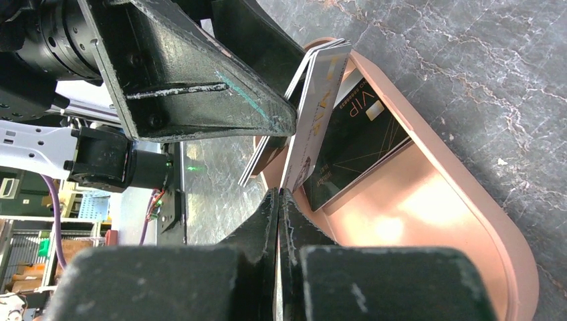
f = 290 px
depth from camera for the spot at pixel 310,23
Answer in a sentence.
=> The distance from the camera to the spot at pixel 310,23 comes out to 26.9 cm.
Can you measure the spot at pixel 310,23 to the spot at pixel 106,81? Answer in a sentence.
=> The vector from the spot at pixel 310,23 to the spot at pixel 106,81 has a length of 19.7 cm.
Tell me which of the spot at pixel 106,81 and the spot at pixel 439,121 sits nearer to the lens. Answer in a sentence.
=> From the camera's viewpoint, the closer of the spot at pixel 106,81 and the spot at pixel 439,121 is the spot at pixel 106,81.
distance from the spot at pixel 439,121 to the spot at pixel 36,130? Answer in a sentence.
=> The actual distance between the spot at pixel 439,121 and the spot at pixel 36,130 is close to 45.7 cm.
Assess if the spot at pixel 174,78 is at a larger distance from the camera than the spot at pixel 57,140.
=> No.
